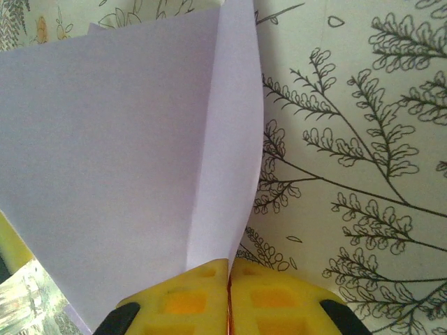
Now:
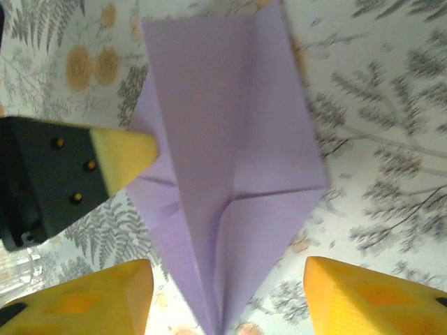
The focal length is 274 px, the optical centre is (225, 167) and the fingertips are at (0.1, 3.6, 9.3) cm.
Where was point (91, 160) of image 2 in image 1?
out of view
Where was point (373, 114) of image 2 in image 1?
[324, 140]
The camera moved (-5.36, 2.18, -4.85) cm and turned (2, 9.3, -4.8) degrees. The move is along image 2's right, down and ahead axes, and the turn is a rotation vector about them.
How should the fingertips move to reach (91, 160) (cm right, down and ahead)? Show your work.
Match in image 1: out of view, so can't triangulate
Estimated depth: about 13.3 cm
Right of the camera = (x - centre x) * depth / focal length = (91 - 225) * 13.3 / 274 = -6.5 cm
Down from the camera = (y - centre y) * depth / focal length = (160 - 167) * 13.3 / 274 = -0.3 cm
From the fingertips = (right, down, depth) - fingertips = (-6.5, -0.3, 13.3) - (0.1, 3.6, 9.3) = (-6.6, -3.9, 4.0) cm
Would closing now pinch that exact spot? no
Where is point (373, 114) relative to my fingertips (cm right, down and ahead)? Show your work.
Match in image 1: (324, 140)
Lens distortion: small
With the camera's turn undone = (324, 140) rotated by (-2, -9.3, 4.8) degrees = (277, 157)
Disparity in x = 277 - 373 = -96 px
Pixels from centre = 277 - 225 = 52 px
Depth = (focal length * move right - pixels from centre * move ahead) / disparity = (274 * (-5.36) - 52 * (-4.85)) / (-96) = (-1468.64 - (-252.2)) / (-96) = -1216.44 / (-96) = 12.7 cm
Right of the camera = (x - centre x) * depth / focal length = (373 - 225) * 12.7 / 274 = 6.9 cm
Down from the camera = (y - centre y) * depth / focal length = (114 - 167) * 12.7 / 274 = -2.5 cm
From the fingertips = (right, down, depth) - fingertips = (6.9, -2.5, 12.7) - (0.1, 3.6, 9.3) = (6.8, -6.1, 3.4) cm
Would closing now pinch that exact spot? no
